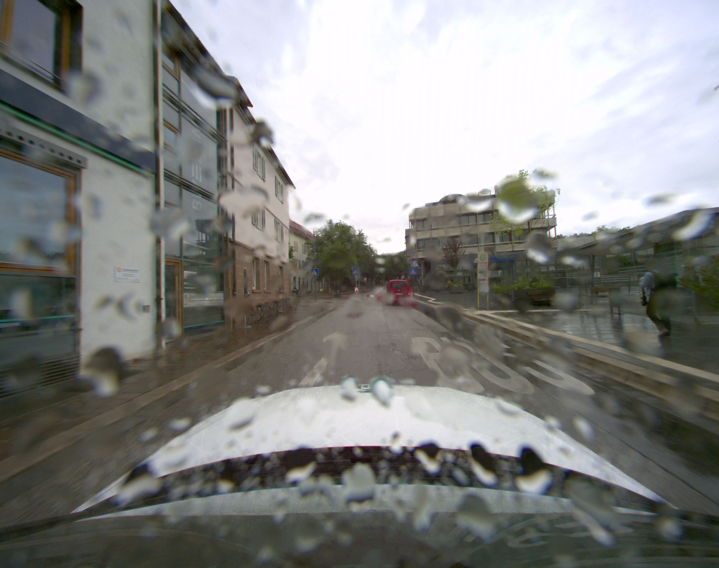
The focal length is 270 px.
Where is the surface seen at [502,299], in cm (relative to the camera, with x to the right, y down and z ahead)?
(798, 100, 1557)

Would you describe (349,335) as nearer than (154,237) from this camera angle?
No

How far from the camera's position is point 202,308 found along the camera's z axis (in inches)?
389

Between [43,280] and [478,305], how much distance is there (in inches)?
617

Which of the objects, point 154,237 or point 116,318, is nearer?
point 116,318

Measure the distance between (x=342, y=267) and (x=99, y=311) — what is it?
28.4 meters

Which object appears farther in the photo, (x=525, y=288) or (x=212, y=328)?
(x=525, y=288)

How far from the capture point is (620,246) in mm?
11106

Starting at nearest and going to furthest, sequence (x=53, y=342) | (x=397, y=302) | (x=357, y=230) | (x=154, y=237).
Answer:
(x=53, y=342) → (x=154, y=237) → (x=397, y=302) → (x=357, y=230)

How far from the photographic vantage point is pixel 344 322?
1077 centimetres

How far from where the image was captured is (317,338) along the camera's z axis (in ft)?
25.2

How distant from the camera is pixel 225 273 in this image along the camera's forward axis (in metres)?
9.61

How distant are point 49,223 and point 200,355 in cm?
342

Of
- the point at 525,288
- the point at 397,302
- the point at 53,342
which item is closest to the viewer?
the point at 53,342

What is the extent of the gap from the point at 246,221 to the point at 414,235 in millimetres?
38312

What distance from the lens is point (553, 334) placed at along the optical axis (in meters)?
6.86

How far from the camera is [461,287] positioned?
30685mm

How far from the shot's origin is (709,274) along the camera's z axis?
222 inches

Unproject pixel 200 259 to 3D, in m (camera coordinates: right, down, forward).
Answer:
(-6.00, -0.84, 9.85)

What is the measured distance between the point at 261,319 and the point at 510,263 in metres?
38.0

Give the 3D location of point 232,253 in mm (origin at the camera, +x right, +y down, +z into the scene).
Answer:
(-4851, -1041, 9903)

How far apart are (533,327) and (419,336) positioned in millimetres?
3303

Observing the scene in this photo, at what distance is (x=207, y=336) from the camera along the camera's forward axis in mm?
8321
